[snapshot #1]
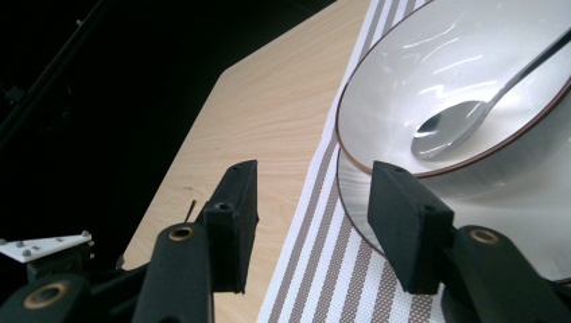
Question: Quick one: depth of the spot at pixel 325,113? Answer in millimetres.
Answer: 329

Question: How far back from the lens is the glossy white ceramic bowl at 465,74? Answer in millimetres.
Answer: 176

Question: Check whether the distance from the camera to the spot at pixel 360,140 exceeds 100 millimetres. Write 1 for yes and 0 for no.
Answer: 1

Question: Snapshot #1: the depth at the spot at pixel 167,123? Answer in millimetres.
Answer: 1264

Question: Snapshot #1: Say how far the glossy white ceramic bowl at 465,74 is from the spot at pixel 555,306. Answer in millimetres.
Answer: 162

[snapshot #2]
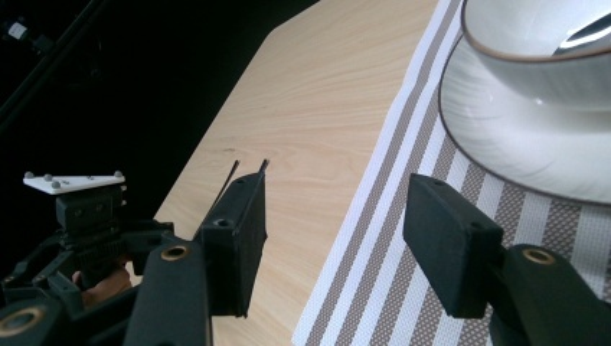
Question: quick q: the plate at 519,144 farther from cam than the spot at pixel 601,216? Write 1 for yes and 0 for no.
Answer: 1

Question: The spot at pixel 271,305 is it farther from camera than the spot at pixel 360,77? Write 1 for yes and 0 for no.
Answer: 0

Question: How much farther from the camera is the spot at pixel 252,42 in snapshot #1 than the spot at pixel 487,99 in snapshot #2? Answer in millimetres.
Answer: 1309

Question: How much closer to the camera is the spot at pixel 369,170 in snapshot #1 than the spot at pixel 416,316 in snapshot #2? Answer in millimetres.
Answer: 37

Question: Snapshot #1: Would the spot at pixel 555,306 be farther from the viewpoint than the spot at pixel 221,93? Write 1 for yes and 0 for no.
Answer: 0

